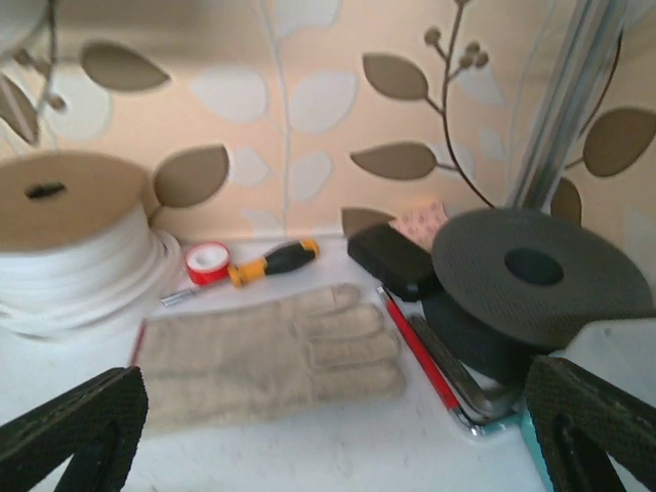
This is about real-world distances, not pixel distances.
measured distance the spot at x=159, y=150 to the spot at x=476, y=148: 38.5 centimeters
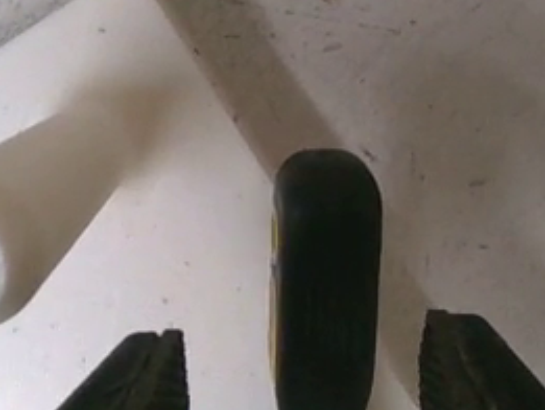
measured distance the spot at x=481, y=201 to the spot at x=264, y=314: 4.3 centimeters
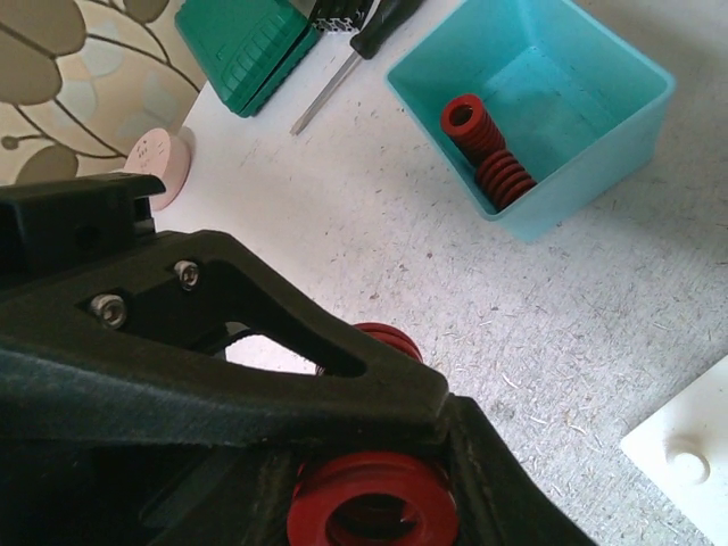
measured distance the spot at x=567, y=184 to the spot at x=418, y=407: 20.4 centimeters
